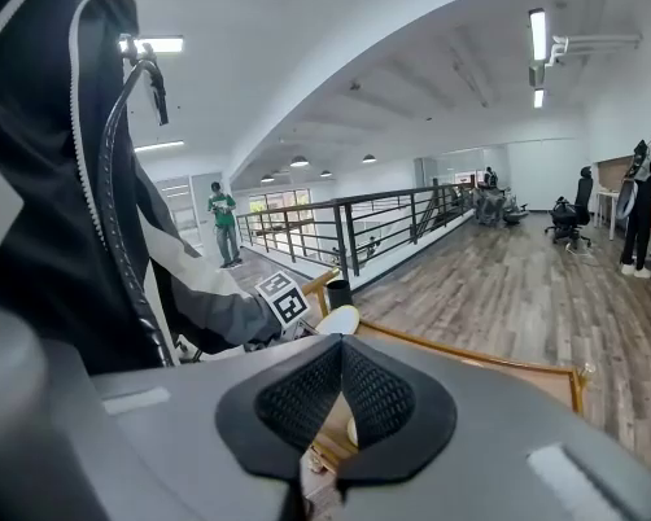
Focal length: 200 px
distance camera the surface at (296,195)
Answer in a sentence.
The z-distance from the camera to the surface at (296,195) is 5.9 m.

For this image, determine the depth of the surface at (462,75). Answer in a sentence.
The estimated depth of the surface at (462,75) from the camera is 2.4 m.

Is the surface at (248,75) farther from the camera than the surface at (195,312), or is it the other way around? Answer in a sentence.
In this photo, of the surface at (248,75) and the surface at (195,312), the more distant one is the surface at (248,75).

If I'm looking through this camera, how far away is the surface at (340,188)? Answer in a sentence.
The image puts the surface at (340,188) at a depth of 6.1 m.

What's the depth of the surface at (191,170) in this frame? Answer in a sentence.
The z-distance from the camera to the surface at (191,170) is 4.3 m.

